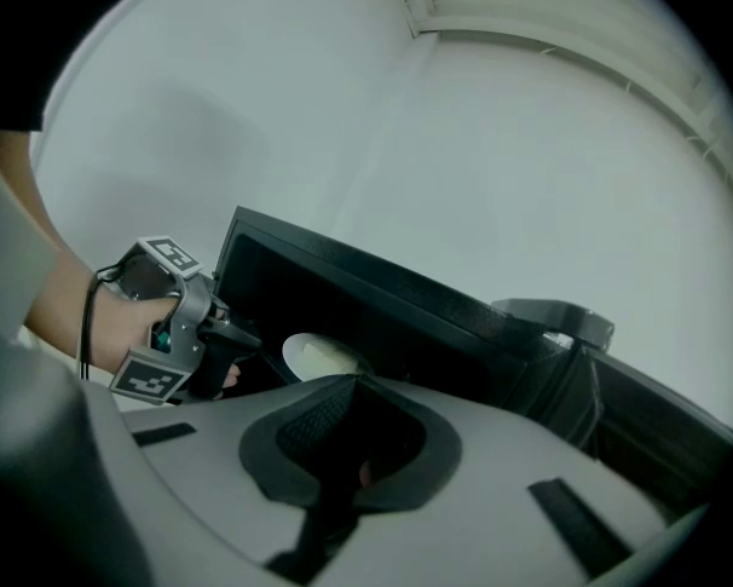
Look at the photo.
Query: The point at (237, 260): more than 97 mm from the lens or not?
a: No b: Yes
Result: b
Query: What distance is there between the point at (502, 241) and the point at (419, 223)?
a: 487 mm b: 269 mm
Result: b
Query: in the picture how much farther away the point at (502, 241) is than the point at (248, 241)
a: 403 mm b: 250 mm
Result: b
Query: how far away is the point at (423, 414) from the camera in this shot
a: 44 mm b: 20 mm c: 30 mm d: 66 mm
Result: d
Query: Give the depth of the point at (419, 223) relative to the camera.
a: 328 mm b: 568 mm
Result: b
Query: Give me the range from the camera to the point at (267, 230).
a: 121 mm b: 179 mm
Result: b
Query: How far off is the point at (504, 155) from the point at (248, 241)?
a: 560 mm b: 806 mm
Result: b
